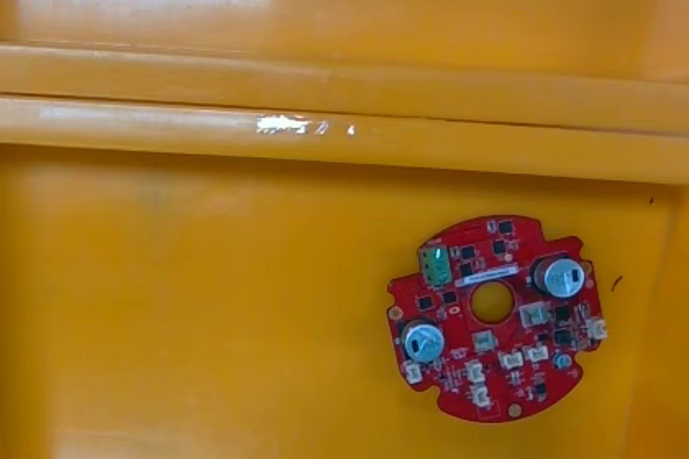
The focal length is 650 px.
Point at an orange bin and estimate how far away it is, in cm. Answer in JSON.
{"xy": [176, 148], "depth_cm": 21.0}
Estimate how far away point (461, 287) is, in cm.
28.0
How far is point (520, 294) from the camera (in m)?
0.280
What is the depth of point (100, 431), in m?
0.309
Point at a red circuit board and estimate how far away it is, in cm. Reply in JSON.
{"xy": [532, 359], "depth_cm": 28.2}
